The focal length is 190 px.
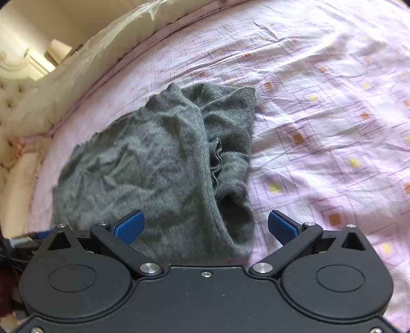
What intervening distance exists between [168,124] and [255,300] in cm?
23.6

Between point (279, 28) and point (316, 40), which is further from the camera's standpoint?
point (279, 28)

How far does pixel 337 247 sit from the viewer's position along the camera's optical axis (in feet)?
0.201

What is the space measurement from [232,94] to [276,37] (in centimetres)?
16.2

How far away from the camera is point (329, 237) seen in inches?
2.90

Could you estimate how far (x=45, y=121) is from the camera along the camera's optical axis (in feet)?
1.965

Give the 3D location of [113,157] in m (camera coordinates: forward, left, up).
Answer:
(0.269, 0.144, 0.015)

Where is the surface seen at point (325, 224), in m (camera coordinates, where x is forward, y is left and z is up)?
(0.131, -0.097, -0.046)

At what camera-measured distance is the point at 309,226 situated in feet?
0.270

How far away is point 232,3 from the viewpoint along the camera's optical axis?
1.306 ft

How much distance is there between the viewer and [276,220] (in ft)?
0.368

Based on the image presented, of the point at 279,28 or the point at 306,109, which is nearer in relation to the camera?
the point at 306,109

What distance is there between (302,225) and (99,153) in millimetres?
343

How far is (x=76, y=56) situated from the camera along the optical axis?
0.792 meters

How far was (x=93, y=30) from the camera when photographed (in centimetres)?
153.2

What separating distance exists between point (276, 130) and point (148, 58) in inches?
17.26

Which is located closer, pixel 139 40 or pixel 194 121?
pixel 194 121
